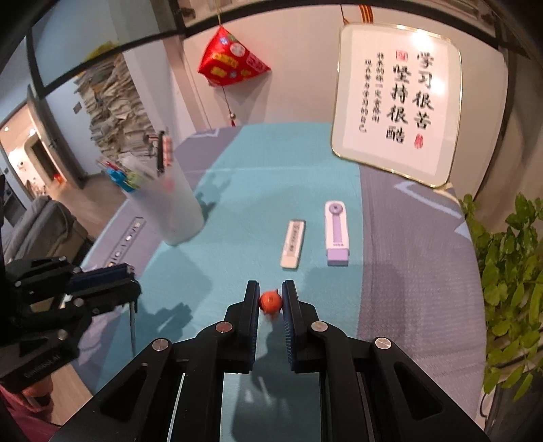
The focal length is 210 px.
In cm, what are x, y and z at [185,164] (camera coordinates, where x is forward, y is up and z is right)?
(38.9, 13.9, -17.3)

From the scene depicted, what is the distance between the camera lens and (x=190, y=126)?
66.8 cm

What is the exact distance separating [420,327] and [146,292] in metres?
0.291

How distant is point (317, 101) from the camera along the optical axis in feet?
1.732

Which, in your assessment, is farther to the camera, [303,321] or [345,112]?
[345,112]

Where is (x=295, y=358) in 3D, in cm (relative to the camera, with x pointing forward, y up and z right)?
(6.9, -4.8, 1.0)

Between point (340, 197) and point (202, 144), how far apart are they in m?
0.350

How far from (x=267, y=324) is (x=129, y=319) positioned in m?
0.165

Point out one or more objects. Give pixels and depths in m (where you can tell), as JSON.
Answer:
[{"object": "framed calligraphy board", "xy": [397, 102], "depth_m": 0.210}, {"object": "orange pen", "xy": [270, 302], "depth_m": 0.110}, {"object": "cup", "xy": [170, 207], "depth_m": 0.213}, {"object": "purple-and-white correction tape", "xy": [336, 235], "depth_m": 0.199}, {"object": "white eraser", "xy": [293, 243], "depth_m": 0.208}, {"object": "leafy plant", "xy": [509, 279]}]

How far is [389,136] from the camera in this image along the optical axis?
0.239 m

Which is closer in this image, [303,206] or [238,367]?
[238,367]

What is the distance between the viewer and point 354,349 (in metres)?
0.068

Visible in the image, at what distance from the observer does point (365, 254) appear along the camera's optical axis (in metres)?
0.194

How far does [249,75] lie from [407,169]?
49.6 cm

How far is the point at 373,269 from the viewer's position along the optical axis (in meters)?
0.182

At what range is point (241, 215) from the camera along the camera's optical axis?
0.859 ft

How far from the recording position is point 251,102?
0.596 m

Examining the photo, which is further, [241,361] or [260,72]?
[260,72]
